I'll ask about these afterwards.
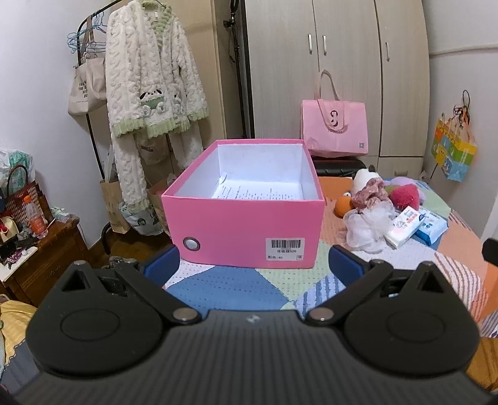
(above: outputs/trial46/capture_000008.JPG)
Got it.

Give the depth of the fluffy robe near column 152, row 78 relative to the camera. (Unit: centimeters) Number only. 81.3
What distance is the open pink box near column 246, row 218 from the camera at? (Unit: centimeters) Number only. 27.9
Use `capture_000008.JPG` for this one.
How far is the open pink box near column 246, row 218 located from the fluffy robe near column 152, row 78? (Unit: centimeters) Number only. 83.6
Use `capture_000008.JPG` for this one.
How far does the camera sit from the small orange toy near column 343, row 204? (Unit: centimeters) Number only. 40.7
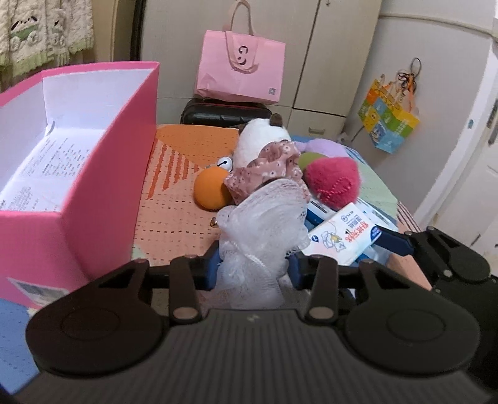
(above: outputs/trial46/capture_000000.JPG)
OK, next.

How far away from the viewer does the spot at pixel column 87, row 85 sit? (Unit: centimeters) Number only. 24.8
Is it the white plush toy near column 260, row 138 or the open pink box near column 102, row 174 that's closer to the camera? open pink box
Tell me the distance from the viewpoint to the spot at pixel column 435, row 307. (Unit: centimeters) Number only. 5.0
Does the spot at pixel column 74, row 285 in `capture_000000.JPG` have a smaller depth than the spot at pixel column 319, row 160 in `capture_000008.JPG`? yes
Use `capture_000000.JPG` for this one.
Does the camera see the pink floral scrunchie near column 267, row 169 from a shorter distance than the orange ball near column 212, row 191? yes
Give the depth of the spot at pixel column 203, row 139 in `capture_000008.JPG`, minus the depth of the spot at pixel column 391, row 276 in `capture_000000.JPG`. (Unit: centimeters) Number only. 125.7
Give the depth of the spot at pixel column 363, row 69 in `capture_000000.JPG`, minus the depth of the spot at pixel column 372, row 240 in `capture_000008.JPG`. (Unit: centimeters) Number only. 67.1
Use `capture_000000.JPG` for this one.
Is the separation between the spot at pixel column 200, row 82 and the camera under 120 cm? yes
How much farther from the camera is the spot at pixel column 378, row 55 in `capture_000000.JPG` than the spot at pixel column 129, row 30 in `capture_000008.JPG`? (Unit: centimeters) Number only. 24.4
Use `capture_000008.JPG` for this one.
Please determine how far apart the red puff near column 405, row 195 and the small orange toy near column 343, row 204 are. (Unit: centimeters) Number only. 12.9
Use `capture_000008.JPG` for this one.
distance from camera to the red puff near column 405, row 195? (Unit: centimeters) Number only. 37.4
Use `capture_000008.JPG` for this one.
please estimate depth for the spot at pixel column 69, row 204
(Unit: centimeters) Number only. 105.1
